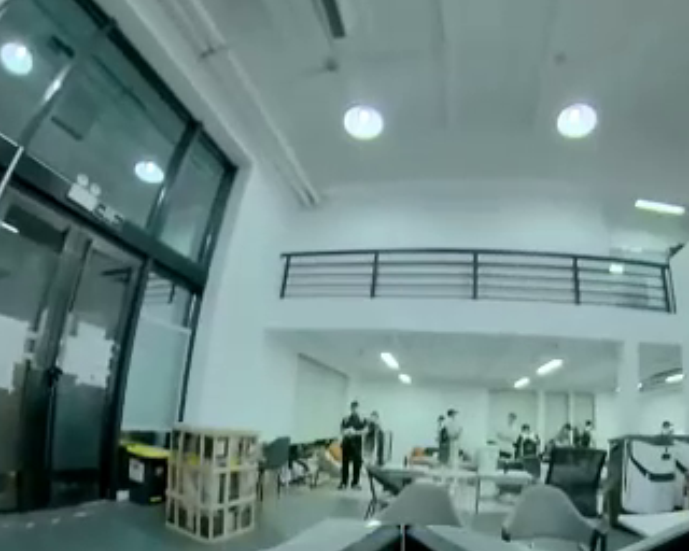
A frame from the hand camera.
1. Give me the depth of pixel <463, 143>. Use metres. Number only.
4.44
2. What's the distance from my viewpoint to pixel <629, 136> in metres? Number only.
3.37
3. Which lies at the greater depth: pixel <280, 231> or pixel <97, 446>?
pixel <280, 231>
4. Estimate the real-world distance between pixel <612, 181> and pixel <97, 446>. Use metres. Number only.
7.09
